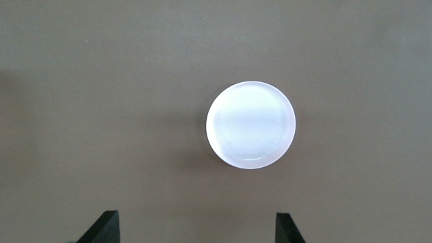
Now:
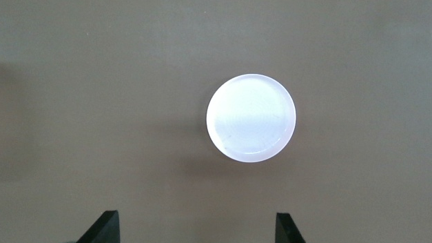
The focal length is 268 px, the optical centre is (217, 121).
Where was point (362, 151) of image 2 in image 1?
[361, 157]
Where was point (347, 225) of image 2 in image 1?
[346, 230]
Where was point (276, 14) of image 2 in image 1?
[276, 20]
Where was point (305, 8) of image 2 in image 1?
[305, 15]
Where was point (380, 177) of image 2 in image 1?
[379, 183]
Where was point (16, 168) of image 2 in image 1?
[17, 174]
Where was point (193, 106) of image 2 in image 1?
[193, 113]
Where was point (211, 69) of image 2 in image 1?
[211, 76]
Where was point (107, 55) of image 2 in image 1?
[106, 62]
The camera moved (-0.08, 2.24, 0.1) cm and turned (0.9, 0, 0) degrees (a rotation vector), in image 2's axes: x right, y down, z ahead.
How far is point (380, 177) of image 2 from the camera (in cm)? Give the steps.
In image 1: (379, 183)
Lens distortion: small
Corrected for the turn = (379, 183) rotated by (-0.9, 0, 0) degrees = (380, 187)
Shift in y = 187 - 177 = 10 px
Pixels from centre = 187 - 121 = 66 px
Depth = (focal length × move down - pixels from centre × move ahead) / shift = (268 × 2.24 - 66 × 0.1) / 10 = (600.32 - 6.6) / 10 = 593.72 / 10 = 59.4 cm
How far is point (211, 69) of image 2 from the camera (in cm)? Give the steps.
In image 1: (211, 76)
Lens distortion: small
Corrected for the turn = (211, 76) rotated by (-0.9, 0, 0) degrees = (211, 80)
Shift in y = 80 - 69 = 11 px
Pixels from centre = 80 - 121 = -41 px
Depth = (focal length × move down - pixels from centre × move ahead) / shift = (268 × 2.24 - (-41) × 0.1) / 11 = (600.32 - (-4.1)) / 11 = 604.42 / 11 = 54.9 cm
